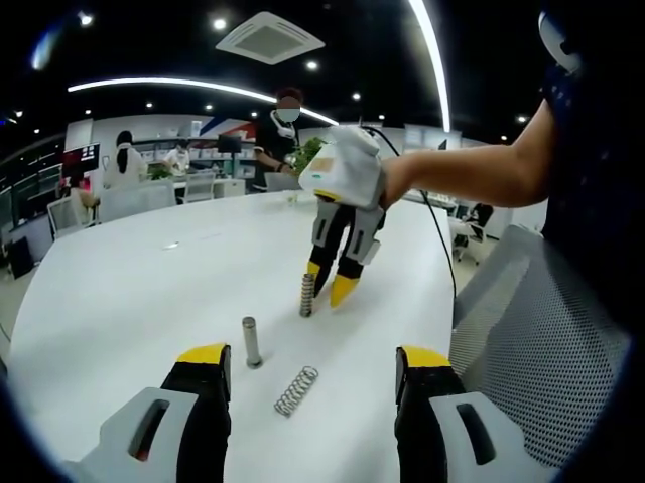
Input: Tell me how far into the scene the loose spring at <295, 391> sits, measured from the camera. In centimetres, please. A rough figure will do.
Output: It's about 16cm away.
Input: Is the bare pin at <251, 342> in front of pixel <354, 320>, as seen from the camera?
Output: yes
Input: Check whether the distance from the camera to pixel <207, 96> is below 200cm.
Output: no
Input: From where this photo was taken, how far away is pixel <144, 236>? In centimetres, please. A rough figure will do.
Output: That's 47cm.
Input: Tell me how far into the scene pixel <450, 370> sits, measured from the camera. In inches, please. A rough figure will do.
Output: It's roughly 3in from the lens.
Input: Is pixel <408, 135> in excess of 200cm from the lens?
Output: yes
